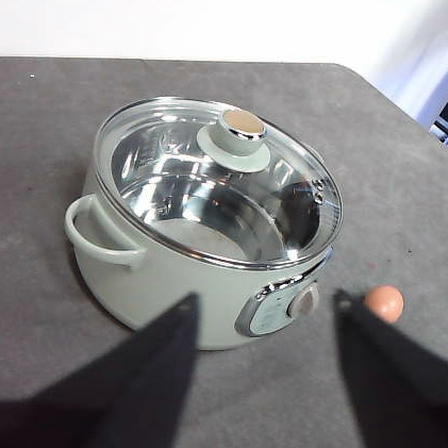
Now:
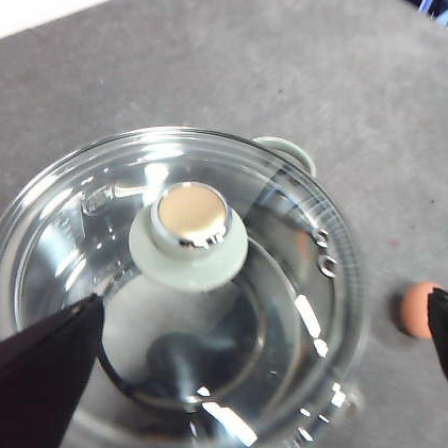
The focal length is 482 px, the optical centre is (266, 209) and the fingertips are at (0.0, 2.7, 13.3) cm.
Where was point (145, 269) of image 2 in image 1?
[204, 150]
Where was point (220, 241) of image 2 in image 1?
[254, 141]
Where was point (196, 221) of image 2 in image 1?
[244, 128]
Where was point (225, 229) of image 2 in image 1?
[259, 138]
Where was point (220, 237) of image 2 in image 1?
[255, 138]
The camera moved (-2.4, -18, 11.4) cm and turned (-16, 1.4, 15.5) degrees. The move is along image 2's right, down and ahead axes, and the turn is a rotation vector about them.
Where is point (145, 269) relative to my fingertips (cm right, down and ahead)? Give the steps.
Match in image 1: (204, 150)
Lens distortion: small
With the camera's turn undone = (204, 150) rotated by (16, -1.4, -15.5) degrees = (153, 29)
Shift in y = 29 - 269 = -240 px
Pixels from centre = 29 - 209 = -180 px
Depth = (focal length * move down - pixels from centre * move ahead) / shift = (482 * (-18) - (-180) * 11.4) / (-240) = (-8676 - (-2052)) / (-240) = -6624 / (-240) = 27.6 cm
Right of the camera = (x - centre x) * depth / focal length = (145 - 266) * 27.6 / 482 = -6.9 cm
Down from the camera = (y - centre y) * depth / focal length = (269 - 209) * 27.6 / 482 = 3.4 cm
From the fingertips = (right, down, depth) - fingertips = (-6.9, 3.4, 27.6) - (0.0, 2.7, 13.3) = (-6.9, 0.7, 14.3) cm
Would closing now pinch that exact spot? no
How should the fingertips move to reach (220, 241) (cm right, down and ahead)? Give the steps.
Match in image 1: (254, 141)
Lens distortion: small
With the camera's turn undone = (254, 141) rotated by (16, -1.4, -15.5) degrees = (202, 4)
Shift in y = 4 - 241 = -237 px
Pixels from centre = 4 - 209 = -205 px
Depth = (focal length * move down - pixels from centre * move ahead) / shift = (482 * (-18) - (-205) * 11.4) / (-237) = (-8676 - (-2337)) / (-237) = -6339 / (-237) = 26.7 cm
Right of the camera = (x - centre x) * depth / focal length = (220 - 266) * 26.7 / 482 = -2.5 cm
Down from the camera = (y - centre y) * depth / focal length = (241 - 209) * 26.7 / 482 = 1.8 cm
From the fingertips = (right, down, depth) - fingertips = (-2.5, 1.8, 26.7) - (0.0, 2.7, 13.3) = (-2.5, -0.9, 13.4) cm
Would closing now pinch that exact spot? no
